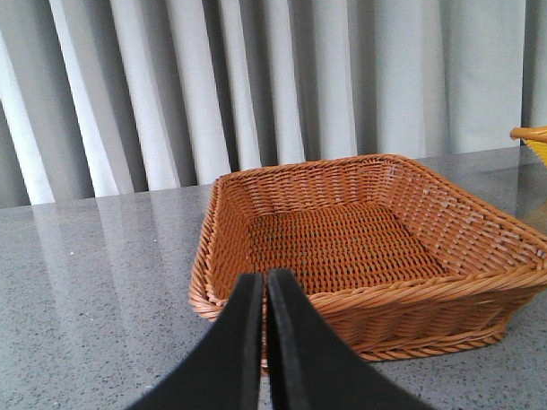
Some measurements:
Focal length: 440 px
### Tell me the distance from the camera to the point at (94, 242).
The point at (94, 242) sits about 55.5 cm away.

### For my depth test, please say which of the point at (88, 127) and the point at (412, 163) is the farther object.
the point at (88, 127)

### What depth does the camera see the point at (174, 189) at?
74.2 cm, roughly.

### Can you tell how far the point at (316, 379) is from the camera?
Roughly 6.7 cm.

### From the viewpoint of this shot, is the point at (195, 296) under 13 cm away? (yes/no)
No

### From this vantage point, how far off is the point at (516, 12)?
Around 68.1 cm.

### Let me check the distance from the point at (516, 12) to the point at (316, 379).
Just about 78.6 cm.

